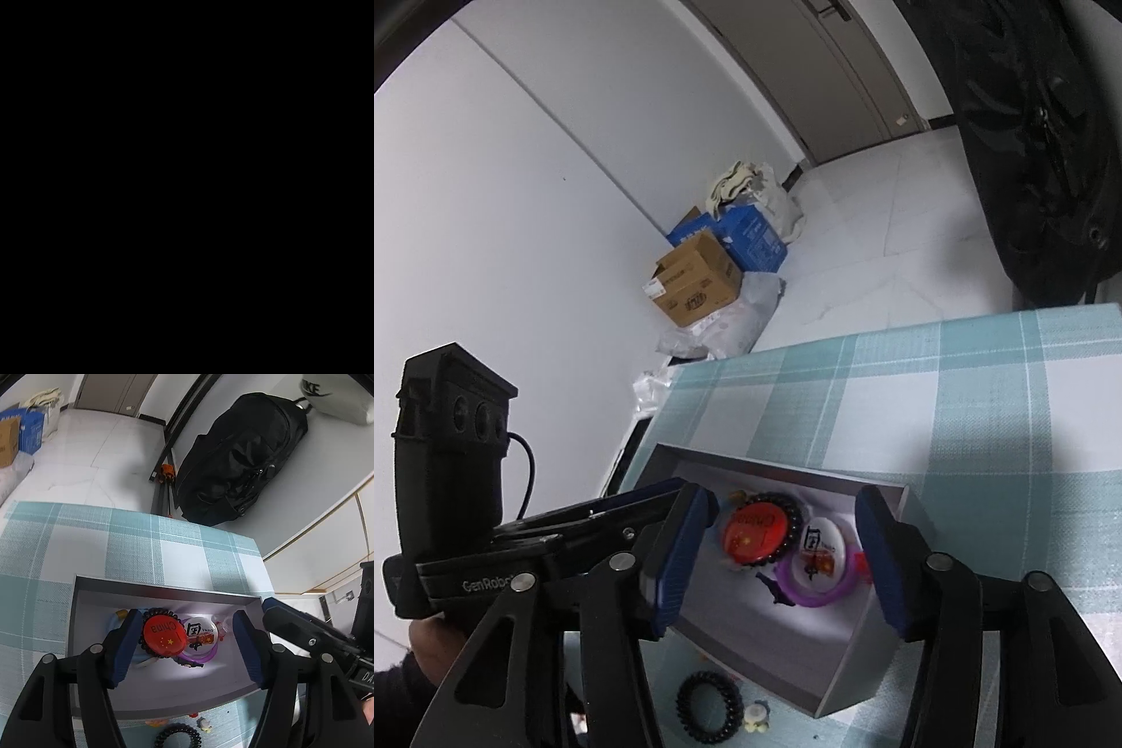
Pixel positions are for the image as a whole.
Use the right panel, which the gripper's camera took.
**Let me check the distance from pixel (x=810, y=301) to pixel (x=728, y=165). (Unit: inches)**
41.7in.

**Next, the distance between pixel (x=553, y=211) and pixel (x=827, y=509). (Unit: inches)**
48.2in.

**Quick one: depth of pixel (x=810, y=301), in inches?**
44.3in.

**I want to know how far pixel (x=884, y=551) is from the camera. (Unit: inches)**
3.0in.

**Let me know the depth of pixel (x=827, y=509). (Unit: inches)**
7.1in.

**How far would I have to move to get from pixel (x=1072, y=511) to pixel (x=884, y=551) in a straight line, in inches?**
4.8in.

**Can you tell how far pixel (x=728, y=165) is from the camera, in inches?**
64.5in.

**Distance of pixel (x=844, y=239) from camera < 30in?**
No.

